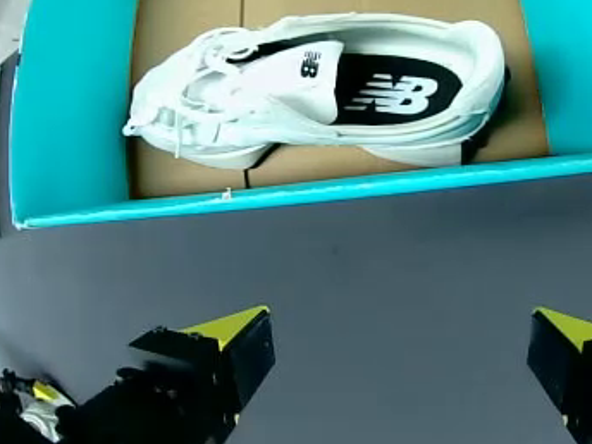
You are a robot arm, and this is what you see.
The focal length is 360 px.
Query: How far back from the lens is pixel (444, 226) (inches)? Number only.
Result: 10.6
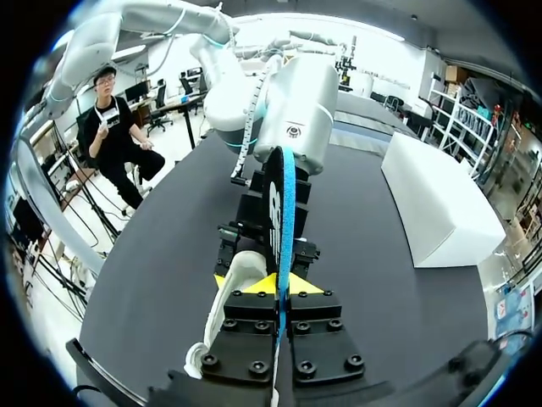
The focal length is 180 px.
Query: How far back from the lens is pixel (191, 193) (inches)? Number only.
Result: 16.0
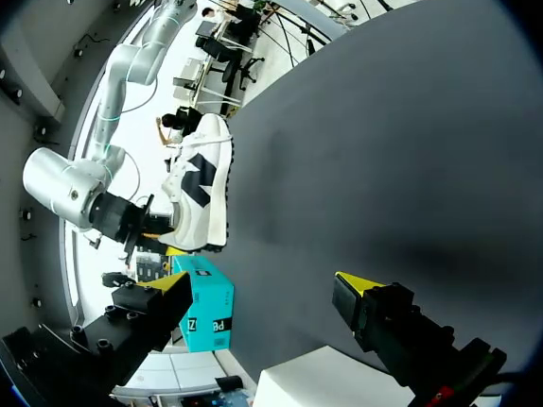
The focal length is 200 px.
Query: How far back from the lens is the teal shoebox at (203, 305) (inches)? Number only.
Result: 22.1
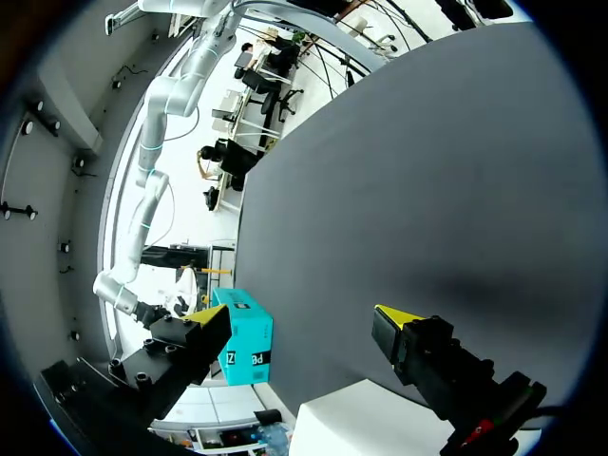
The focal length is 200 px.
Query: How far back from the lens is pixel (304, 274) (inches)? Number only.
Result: 20.1
